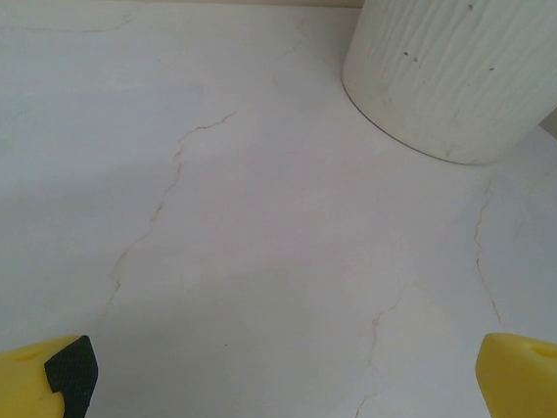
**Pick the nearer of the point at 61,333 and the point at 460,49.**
the point at 61,333

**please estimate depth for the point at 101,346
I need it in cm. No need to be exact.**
roughly 20 cm

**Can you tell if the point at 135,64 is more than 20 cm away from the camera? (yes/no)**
yes

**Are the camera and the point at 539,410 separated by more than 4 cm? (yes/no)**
yes

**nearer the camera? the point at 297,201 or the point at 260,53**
the point at 297,201

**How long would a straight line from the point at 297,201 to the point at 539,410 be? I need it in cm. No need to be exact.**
roughly 24 cm

